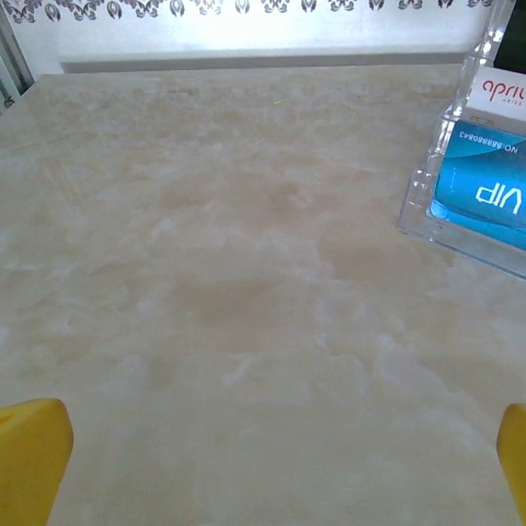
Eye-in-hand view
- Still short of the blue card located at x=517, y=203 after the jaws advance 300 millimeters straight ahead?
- no
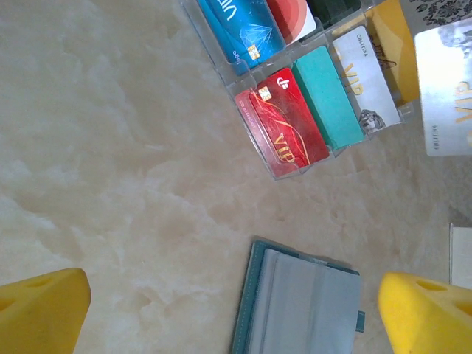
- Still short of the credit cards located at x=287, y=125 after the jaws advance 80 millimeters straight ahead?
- yes
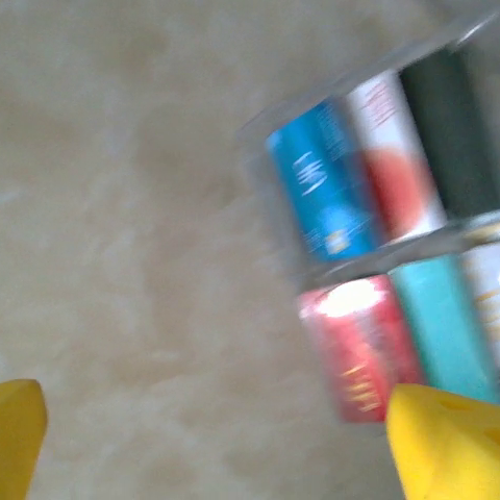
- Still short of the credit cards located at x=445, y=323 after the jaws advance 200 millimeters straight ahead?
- no
